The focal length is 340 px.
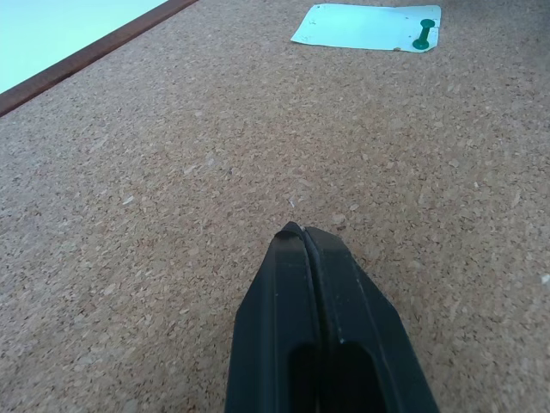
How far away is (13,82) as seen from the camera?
18.6cm

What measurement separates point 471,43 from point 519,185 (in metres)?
0.09

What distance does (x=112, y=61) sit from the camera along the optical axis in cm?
19.6

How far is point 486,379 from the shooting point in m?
0.08

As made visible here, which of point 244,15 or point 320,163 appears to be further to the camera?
point 244,15

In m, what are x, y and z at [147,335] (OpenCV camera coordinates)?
(-0.036, 0.035, 0.094)

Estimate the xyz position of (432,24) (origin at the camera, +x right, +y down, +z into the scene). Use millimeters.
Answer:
(78, -92, 167)

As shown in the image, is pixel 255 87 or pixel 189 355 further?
pixel 255 87

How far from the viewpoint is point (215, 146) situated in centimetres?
13.9

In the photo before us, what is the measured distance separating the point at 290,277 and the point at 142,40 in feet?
0.66

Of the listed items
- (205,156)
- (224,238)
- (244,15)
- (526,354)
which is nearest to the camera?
(526,354)

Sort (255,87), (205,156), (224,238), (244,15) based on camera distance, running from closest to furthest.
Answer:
(224,238) → (205,156) → (255,87) → (244,15)

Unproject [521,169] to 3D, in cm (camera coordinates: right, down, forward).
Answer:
(8.4, -1.3, 11.5)

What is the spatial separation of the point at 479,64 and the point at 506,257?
0.10 m

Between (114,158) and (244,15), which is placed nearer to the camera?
(114,158)

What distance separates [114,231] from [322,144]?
0.270 feet

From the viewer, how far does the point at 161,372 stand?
0.286 feet

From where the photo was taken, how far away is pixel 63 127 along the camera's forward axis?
16.0 centimetres

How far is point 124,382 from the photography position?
3.41 inches

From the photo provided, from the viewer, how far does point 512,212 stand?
10.6 cm

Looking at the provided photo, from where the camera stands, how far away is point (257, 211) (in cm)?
11.6

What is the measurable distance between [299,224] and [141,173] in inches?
2.66

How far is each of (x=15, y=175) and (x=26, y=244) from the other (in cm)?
4.2
